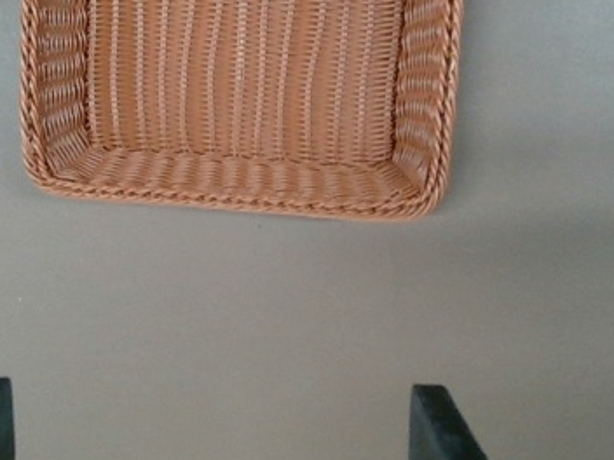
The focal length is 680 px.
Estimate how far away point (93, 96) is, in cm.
60.0
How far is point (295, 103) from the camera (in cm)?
58.8
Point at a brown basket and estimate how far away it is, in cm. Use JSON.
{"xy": [42, 37], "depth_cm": 55.2}
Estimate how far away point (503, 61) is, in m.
0.57
